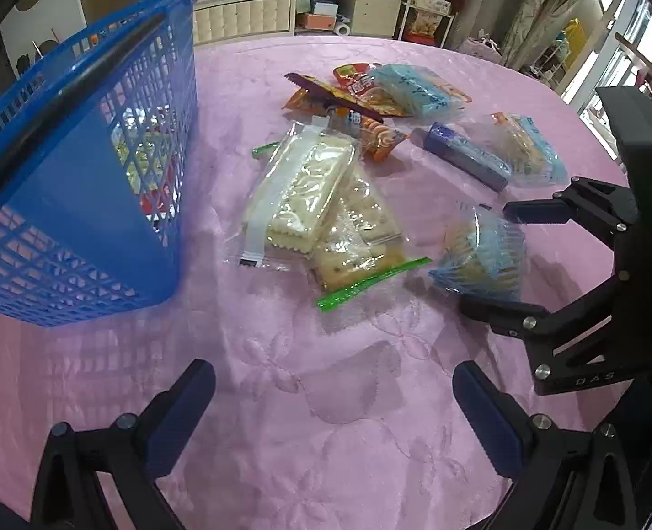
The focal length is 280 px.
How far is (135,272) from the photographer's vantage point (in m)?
0.10

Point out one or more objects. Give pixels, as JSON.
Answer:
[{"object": "blue basket", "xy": [67, 173]}, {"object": "white cabinet", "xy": [291, 13]}]

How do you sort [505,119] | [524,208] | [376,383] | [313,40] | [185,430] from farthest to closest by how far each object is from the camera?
[313,40]
[505,119]
[524,208]
[376,383]
[185,430]

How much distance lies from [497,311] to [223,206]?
154 millimetres

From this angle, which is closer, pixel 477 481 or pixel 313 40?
pixel 477 481

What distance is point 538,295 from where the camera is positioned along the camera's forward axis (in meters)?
0.14

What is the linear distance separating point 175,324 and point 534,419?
146 millimetres

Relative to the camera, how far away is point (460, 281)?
126 mm

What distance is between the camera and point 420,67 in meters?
0.20

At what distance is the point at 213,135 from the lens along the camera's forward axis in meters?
0.18

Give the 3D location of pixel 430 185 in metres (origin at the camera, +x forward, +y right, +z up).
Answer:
(0.171, 0.068, 0.053)

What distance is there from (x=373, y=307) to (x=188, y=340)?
0.09 m

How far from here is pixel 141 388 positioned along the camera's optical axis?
0.328ft

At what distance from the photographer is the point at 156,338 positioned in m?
0.11

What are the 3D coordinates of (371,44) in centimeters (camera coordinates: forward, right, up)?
(29.2, 6.0, 30.1)

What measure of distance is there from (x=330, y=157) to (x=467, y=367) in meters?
0.12

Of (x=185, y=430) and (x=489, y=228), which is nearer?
(x=185, y=430)

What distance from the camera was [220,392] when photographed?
0.345ft
